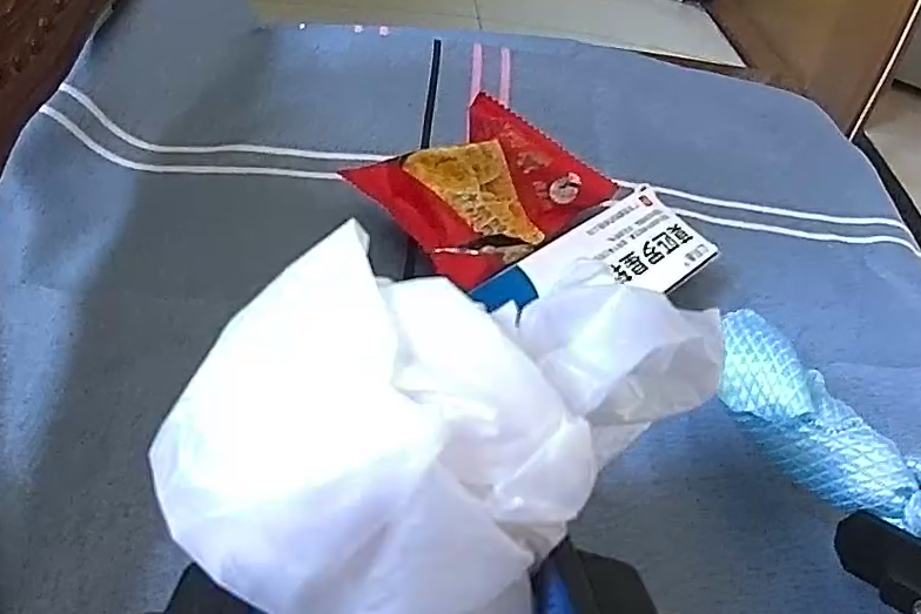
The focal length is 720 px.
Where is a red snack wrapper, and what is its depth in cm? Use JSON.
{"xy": [556, 183], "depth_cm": 26.8}
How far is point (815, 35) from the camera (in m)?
1.143
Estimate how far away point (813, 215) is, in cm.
30.7
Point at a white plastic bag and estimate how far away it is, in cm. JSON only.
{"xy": [374, 454], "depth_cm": 7.8}
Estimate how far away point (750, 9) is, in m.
1.383
